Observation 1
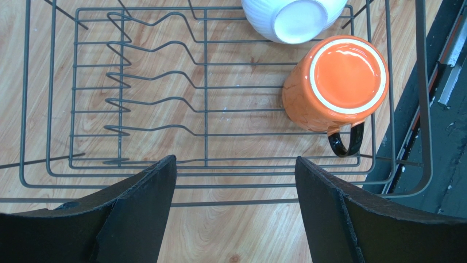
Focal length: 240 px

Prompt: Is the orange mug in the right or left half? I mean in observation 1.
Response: right

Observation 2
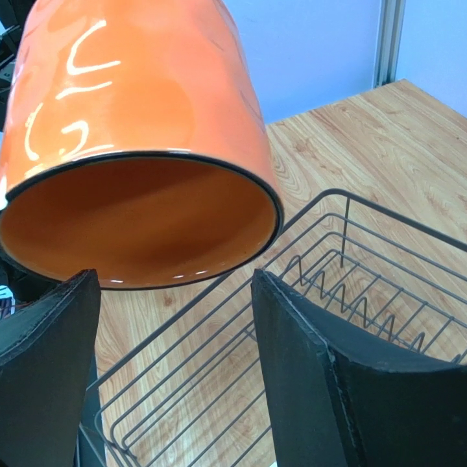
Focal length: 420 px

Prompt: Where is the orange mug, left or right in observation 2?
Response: left

